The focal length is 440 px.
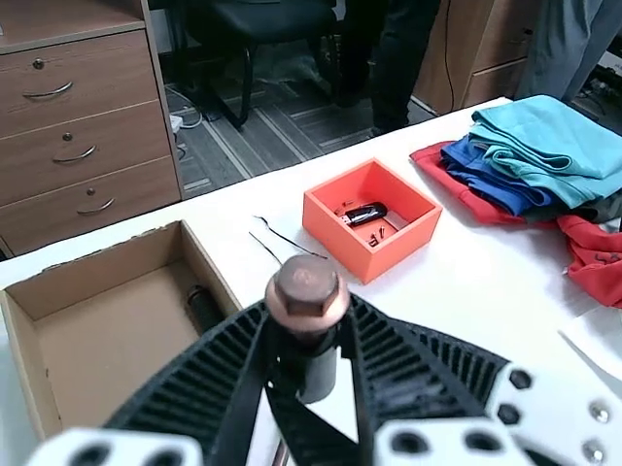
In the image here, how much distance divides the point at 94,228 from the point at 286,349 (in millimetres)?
1261

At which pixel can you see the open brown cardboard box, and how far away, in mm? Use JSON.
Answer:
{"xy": [106, 264], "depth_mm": 382}

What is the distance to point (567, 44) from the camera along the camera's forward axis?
1293 millimetres

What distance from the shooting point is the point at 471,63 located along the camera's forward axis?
1.62 meters

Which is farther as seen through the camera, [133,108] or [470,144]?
[133,108]

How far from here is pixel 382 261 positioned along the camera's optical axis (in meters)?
0.41

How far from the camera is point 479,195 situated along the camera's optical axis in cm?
49.1

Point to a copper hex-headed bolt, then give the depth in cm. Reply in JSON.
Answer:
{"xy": [307, 289], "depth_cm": 12.0}

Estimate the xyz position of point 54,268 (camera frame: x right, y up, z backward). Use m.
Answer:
(-0.206, -0.029, -0.354)

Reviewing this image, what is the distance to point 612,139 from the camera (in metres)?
0.52

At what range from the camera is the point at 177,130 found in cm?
159.8

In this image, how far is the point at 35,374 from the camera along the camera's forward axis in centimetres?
31.6

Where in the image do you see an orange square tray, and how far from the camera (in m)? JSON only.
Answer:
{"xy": [361, 254], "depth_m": 0.403}

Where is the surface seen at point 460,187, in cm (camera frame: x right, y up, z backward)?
(17.0, 5.0, -50.1)

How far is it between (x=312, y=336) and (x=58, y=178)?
116.5 centimetres

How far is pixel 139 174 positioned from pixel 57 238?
28.1cm

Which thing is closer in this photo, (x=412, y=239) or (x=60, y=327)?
(x=60, y=327)

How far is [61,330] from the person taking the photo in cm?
37.2

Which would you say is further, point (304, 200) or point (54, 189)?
point (54, 189)

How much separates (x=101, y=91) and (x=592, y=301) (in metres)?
1.04
